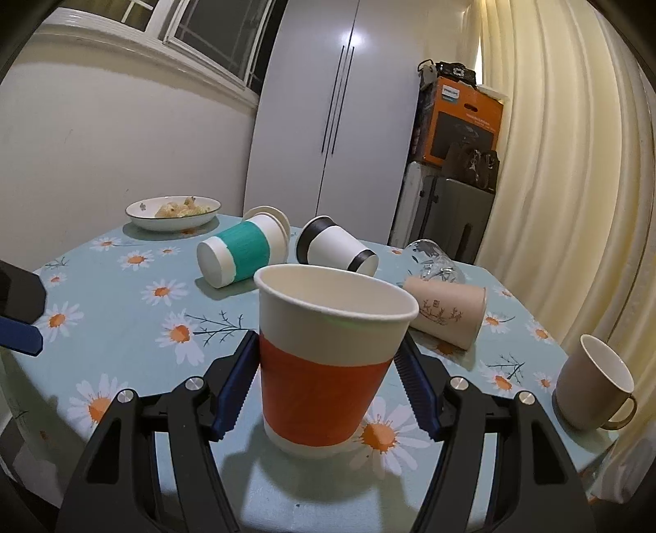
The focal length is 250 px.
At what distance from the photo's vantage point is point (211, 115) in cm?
94.5

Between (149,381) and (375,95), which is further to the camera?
(375,95)

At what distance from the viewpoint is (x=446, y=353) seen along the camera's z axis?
0.23 m

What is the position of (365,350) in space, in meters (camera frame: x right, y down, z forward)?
(0.014, 0.027, 0.085)

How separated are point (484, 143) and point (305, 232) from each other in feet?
4.45

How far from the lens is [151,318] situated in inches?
7.50

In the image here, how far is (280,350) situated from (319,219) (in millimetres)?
257

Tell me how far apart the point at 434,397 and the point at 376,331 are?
0.03 m

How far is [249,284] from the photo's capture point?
0.931 ft

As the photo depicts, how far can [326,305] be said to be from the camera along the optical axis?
0.434 feet

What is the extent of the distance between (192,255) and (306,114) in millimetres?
1422

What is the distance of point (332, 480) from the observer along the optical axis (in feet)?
0.34

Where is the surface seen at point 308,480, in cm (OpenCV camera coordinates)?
(-0.9, 11.3, 10.2)

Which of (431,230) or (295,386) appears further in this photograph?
(431,230)

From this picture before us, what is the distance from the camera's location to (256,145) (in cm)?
145.6

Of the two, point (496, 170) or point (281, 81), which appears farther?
point (281, 81)

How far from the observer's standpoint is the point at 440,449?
12.5 centimetres

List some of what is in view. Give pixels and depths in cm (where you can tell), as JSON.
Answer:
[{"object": "teal cup", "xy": [242, 254], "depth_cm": 25.4}, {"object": "beige cup", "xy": [446, 314], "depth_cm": 21.5}, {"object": "beige mug", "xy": [594, 386]}, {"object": "snack bowl", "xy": [172, 211]}, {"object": "glass", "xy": [434, 263]}, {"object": "daisy tablecloth", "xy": [135, 312], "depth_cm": 19.0}]
